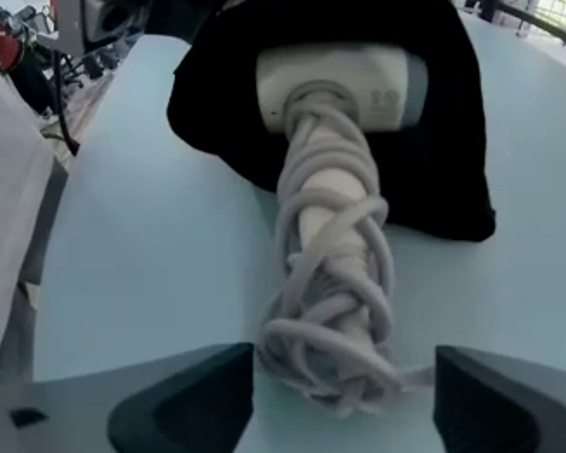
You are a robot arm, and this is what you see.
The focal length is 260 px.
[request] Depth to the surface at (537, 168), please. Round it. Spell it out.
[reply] seventeen centimetres
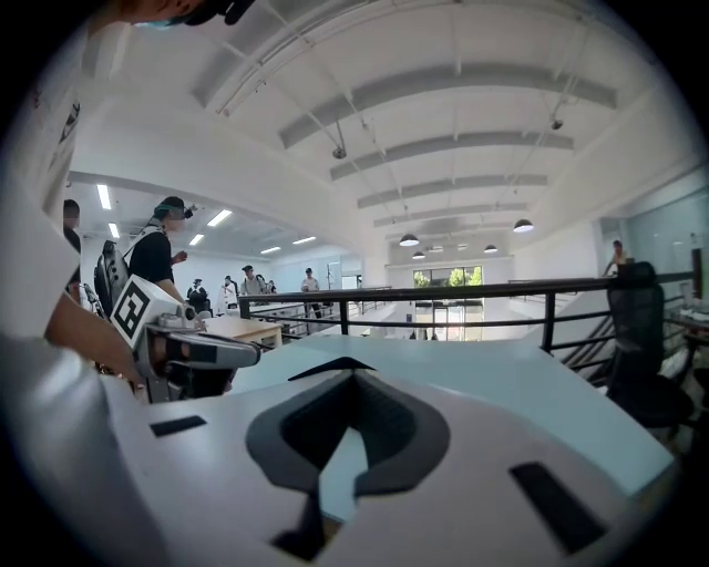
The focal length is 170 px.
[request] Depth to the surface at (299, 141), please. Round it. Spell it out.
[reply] two hundred twenty-two centimetres
